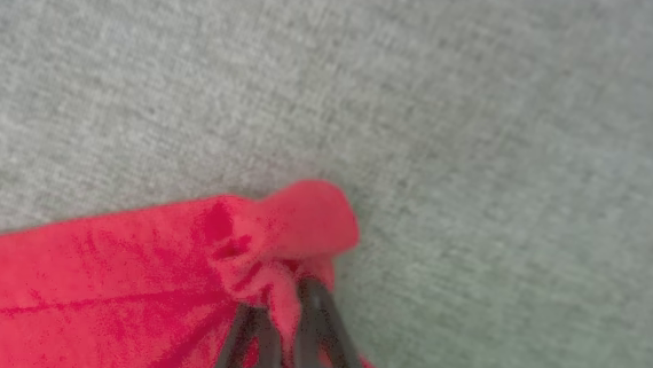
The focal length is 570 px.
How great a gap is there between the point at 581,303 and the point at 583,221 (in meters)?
0.01

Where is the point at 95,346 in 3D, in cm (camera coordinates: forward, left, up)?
(9.2, 4.0, -2.8)

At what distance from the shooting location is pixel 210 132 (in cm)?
9.5

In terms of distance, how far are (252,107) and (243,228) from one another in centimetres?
2.1

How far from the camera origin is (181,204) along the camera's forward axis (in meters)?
0.09

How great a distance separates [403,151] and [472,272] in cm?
2.4

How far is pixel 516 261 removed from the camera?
9.8 cm

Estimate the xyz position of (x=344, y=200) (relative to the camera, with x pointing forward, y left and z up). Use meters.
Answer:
(0.095, -0.003, -0.003)

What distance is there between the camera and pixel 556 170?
0.10m

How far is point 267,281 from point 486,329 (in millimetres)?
40

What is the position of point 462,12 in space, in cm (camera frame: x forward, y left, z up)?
(9.7, -2.2, 2.7)

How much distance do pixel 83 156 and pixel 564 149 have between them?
0.08 metres

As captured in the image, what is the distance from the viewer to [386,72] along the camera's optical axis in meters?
0.10

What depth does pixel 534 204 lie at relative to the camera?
98 mm

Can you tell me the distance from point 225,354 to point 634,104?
0.08m

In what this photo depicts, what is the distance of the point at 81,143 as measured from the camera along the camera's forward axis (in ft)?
0.31

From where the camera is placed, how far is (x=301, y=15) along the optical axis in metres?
0.10

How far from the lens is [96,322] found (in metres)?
0.09
